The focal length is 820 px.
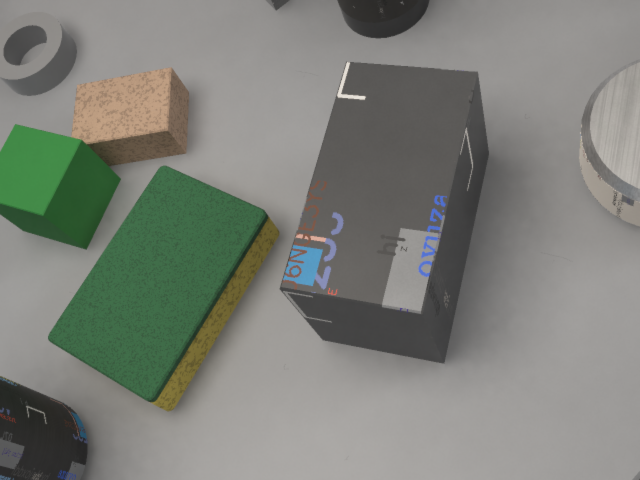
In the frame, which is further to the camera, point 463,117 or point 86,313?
point 86,313

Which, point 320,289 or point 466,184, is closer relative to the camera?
point 320,289

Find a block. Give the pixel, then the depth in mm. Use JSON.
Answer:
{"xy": [54, 185], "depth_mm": 450}

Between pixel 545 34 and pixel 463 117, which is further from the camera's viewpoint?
pixel 545 34

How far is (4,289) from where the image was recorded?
1.607ft

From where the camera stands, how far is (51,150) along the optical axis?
1.510 ft

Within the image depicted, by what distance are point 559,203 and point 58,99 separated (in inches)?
12.83

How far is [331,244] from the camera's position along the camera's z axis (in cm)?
35.9

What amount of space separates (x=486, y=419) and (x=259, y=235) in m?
0.149

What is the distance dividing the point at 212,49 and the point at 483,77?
0.174 metres

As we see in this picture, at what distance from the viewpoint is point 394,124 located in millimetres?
376

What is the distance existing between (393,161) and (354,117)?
0.031 meters

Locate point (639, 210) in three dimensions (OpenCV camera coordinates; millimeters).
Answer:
(151, -14, 389)

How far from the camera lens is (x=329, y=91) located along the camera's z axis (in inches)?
19.23

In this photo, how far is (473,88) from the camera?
37.4 cm

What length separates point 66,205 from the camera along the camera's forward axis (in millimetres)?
460

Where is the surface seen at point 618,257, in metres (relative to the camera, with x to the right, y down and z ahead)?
(0.147, 0.009, 0.405)

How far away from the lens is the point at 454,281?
0.398 metres
